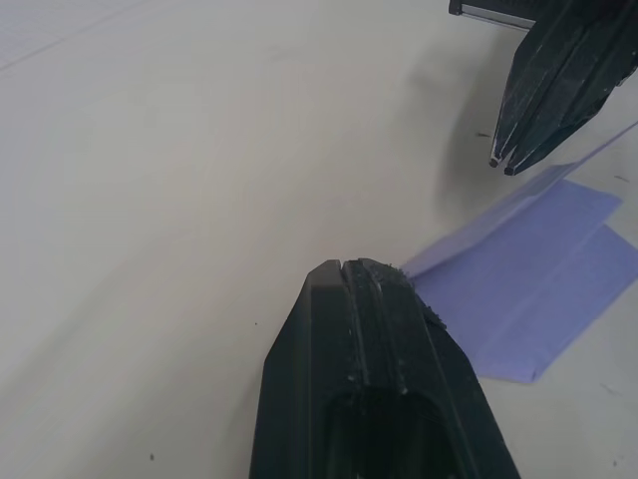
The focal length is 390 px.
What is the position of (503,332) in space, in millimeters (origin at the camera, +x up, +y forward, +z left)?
(-29, 120, -57)

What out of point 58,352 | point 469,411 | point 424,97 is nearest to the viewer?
point 469,411

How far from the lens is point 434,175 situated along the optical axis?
173 mm

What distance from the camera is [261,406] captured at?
0.209ft

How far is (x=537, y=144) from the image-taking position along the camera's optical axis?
0.121 meters

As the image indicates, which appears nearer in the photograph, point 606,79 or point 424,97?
point 606,79

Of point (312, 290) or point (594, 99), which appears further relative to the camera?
point (594, 99)

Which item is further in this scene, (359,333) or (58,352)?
(58,352)

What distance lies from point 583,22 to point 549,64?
0.018 m

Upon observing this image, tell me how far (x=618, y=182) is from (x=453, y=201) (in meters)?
0.077

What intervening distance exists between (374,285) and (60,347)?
0.105 m

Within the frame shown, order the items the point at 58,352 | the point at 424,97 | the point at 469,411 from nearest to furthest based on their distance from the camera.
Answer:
the point at 469,411 < the point at 58,352 < the point at 424,97

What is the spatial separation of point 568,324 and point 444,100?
0.130m

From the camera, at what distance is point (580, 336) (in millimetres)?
130

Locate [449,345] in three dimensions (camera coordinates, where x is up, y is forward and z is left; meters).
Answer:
(-0.019, 0.068, -0.023)

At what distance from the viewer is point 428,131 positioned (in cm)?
19.1

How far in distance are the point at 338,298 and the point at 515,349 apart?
0.258ft

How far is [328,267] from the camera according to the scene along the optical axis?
0.085 meters

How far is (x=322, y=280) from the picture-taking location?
0.075 m

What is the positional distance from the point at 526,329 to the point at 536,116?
0.067m

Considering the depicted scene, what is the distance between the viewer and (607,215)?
0.157 m

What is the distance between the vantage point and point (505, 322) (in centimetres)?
12.2

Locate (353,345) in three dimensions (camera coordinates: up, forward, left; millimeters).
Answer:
(-16, 61, -5)
